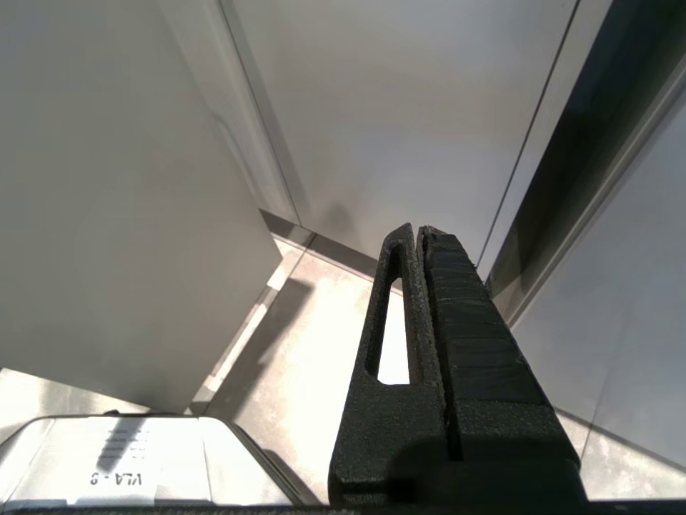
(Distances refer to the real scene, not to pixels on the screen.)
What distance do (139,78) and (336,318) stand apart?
0.528 m

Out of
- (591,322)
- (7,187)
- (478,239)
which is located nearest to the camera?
(7,187)

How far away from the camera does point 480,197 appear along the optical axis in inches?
19.34

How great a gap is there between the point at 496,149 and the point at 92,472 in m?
0.537

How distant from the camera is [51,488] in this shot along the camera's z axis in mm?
509

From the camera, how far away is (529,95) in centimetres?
34.8

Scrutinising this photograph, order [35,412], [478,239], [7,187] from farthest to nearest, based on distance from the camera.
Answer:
1. [35,412]
2. [478,239]
3. [7,187]

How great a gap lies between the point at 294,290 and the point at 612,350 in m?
0.547

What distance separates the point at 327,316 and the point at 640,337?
52.5 cm

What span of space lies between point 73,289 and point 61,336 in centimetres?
4.7

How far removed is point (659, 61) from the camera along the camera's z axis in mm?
237

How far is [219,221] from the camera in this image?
58.9cm

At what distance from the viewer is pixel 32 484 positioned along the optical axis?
516 mm

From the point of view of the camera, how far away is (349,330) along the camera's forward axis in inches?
32.28

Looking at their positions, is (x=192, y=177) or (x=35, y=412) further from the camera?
(x=35, y=412)

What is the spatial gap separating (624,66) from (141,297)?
1.620 feet

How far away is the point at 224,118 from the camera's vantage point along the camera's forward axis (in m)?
0.633

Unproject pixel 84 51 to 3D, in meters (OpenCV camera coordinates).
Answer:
(-0.184, -0.147, 0.346)

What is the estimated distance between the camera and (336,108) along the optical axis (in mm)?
490

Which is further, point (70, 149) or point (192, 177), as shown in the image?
point (192, 177)

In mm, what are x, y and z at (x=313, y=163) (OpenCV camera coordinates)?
(-38, -125, 618)

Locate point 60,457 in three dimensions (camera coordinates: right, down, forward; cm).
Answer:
(-30.9, 22.0, 53.1)

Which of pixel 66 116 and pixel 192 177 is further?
pixel 192 177
